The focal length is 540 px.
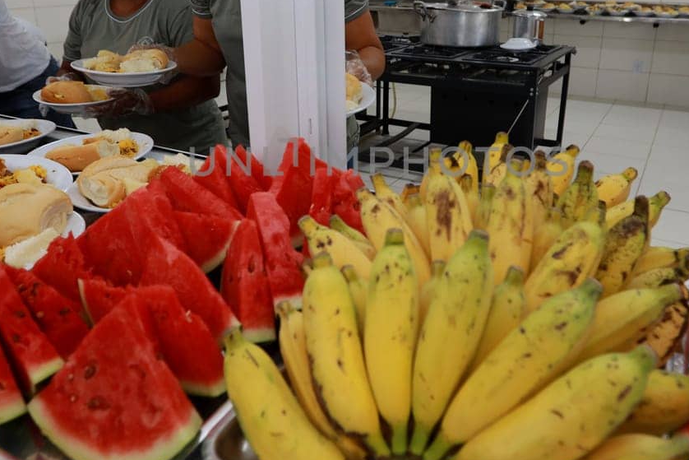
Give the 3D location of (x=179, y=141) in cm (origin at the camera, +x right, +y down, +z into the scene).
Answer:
(-67, -37, 223)

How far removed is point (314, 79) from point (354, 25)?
52 centimetres

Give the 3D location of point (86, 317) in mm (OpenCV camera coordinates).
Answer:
(-364, 117, 820)

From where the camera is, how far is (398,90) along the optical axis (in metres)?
6.31

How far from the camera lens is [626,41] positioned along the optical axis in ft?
18.0

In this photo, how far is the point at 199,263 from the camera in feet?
3.05

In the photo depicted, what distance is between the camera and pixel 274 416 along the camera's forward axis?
576 millimetres

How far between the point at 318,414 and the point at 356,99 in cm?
96

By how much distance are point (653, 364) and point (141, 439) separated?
54cm

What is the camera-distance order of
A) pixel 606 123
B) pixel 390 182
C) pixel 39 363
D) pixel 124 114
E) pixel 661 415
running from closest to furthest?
pixel 661 415 → pixel 39 363 → pixel 124 114 → pixel 390 182 → pixel 606 123

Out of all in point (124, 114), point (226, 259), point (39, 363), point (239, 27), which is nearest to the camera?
point (39, 363)

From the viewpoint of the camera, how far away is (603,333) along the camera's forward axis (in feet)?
1.99

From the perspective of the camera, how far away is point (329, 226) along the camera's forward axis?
907 millimetres

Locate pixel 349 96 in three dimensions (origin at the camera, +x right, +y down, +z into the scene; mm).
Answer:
(16, -358, 1408)

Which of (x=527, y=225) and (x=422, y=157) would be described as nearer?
(x=527, y=225)

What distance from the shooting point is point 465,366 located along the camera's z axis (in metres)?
0.61

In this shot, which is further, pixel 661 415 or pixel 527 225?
pixel 527 225

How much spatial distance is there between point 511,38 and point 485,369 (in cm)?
381

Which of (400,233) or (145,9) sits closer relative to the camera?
(400,233)

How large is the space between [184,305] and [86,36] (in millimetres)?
2025

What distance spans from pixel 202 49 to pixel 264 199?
4.11 feet

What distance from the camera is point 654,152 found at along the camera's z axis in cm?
426

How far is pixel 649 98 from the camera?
5586 millimetres
